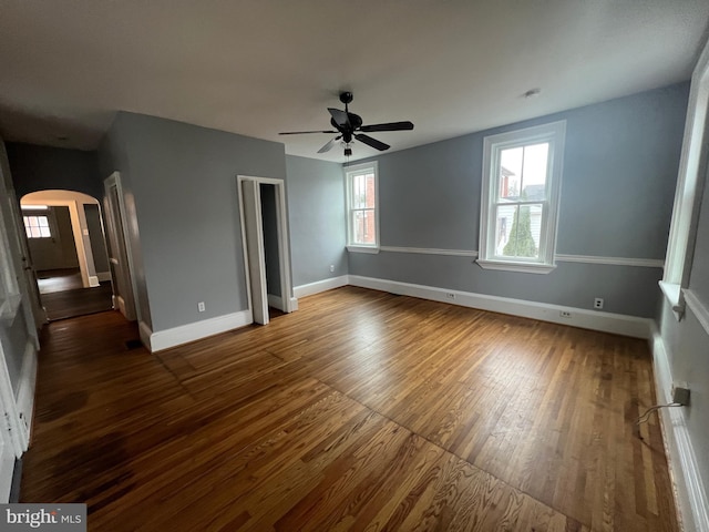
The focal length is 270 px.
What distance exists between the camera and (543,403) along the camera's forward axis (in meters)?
2.08

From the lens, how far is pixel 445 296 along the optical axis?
4.59 m

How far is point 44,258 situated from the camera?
9.09m

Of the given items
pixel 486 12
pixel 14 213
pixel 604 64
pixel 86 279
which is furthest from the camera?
pixel 86 279

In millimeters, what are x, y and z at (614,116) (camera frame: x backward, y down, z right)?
(-2922, -1597, 2784)

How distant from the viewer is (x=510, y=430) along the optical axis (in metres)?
1.84

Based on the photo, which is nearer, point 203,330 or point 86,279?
point 203,330

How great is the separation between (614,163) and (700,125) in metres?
0.90

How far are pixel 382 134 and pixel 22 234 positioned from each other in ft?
17.2

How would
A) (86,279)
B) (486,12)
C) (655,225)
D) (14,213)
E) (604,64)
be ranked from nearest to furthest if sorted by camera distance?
1. (486,12)
2. (604,64)
3. (655,225)
4. (14,213)
5. (86,279)

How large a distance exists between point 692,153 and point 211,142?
4.69m

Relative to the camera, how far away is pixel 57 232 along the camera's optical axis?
927 centimetres

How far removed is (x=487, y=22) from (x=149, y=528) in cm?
335

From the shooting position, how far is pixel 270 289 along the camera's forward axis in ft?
15.4

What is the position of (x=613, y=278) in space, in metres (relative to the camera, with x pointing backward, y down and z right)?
(-3.14, 0.15, 2.98)

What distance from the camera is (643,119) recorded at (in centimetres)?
278

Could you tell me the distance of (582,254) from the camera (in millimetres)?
3293

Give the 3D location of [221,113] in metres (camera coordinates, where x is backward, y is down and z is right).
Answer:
(-2.95, -1.65, -1.45)

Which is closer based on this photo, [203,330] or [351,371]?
[351,371]

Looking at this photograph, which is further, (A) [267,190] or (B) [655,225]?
(A) [267,190]

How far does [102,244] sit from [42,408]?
6.82m

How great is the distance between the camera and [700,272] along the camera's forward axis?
1.55m

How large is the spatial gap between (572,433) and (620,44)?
276 cm
